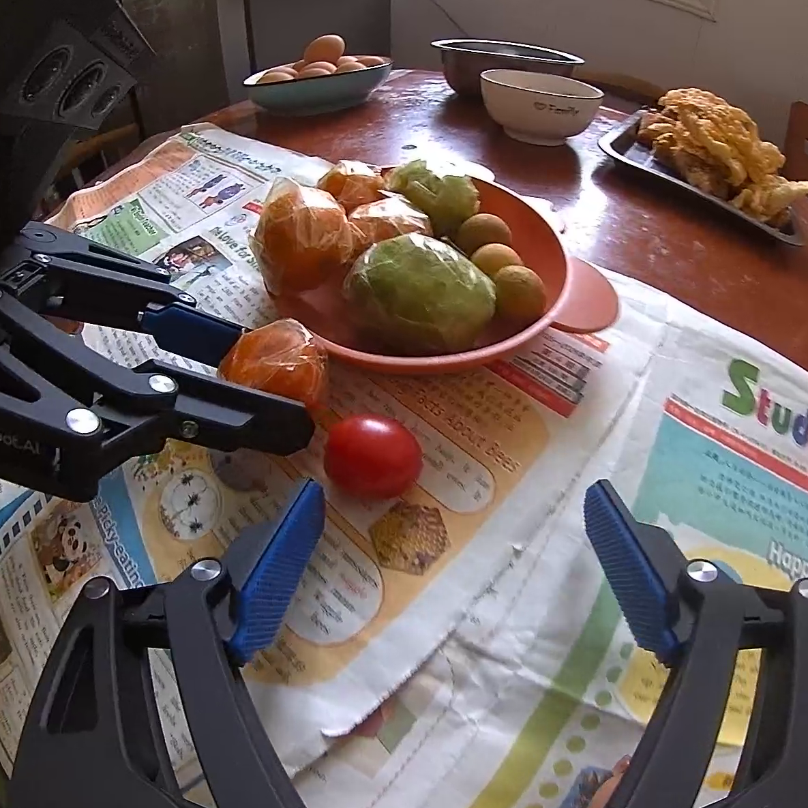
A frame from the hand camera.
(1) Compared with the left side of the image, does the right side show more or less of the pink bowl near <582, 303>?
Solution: more
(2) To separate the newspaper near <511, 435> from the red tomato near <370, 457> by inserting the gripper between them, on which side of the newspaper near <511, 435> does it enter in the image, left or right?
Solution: left
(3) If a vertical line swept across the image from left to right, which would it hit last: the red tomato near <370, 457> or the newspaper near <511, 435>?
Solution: the newspaper
